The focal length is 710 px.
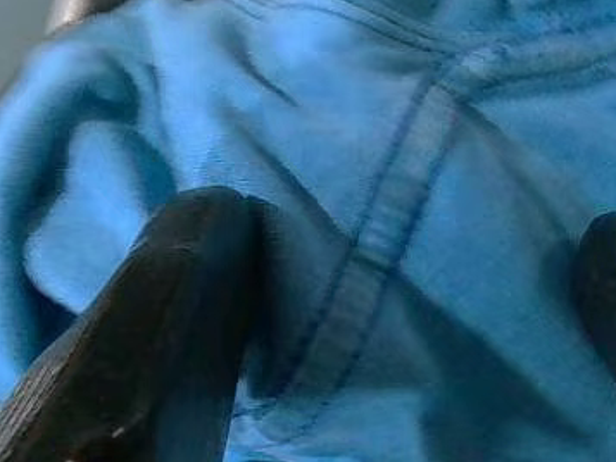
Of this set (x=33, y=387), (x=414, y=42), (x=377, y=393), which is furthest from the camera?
(x=414, y=42)

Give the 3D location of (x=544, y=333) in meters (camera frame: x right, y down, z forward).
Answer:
(0.033, 0.015, 0.098)

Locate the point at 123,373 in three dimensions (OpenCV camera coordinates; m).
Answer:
(-0.016, 0.013, 0.066)

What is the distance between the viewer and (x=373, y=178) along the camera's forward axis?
0.339ft

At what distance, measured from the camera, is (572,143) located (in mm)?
110

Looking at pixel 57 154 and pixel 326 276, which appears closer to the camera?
pixel 326 276

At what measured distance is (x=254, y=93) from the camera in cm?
11.8

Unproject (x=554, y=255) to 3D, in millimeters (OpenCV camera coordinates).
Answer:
(37, 4, 102)

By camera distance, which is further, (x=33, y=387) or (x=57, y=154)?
(x=57, y=154)

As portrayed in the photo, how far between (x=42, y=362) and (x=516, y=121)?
0.079 meters

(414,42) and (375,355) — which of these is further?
(414,42)

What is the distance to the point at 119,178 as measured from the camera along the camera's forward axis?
0.403 ft

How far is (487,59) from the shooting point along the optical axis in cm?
11.4

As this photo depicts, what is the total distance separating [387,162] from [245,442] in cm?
4.5

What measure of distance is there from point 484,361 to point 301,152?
4.1 centimetres

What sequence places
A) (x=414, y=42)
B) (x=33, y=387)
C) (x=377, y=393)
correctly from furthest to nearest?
1. (x=414, y=42)
2. (x=377, y=393)
3. (x=33, y=387)

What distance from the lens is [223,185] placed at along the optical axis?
11.1cm

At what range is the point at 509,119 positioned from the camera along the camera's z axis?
4.43 inches

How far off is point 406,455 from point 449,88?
0.056 metres

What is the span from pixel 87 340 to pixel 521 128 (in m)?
0.075

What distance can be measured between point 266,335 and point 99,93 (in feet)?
0.195

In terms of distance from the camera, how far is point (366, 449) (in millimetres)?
98

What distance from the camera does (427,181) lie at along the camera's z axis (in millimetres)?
103
